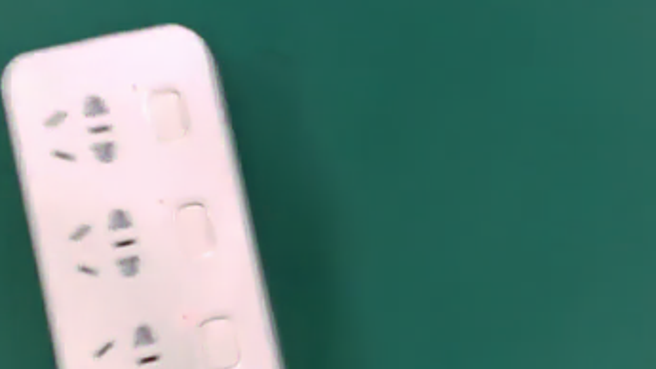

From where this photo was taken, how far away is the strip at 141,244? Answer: 30.9 cm
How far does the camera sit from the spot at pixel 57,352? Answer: 33.1 cm
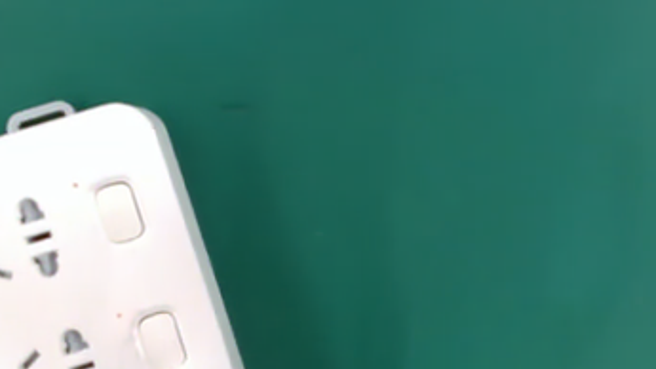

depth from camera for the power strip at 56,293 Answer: 26.3 cm
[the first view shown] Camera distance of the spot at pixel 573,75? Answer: 34.4 cm
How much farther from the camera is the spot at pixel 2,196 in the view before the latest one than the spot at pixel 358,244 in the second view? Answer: 4.7 cm
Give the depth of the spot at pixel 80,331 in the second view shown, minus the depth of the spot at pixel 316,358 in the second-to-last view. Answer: -6.6 cm
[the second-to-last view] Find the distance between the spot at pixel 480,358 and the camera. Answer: 32.9 cm
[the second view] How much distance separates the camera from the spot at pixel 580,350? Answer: 29.4 cm
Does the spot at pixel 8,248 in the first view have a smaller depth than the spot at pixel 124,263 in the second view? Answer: no
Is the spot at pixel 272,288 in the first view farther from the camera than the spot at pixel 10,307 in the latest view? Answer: yes
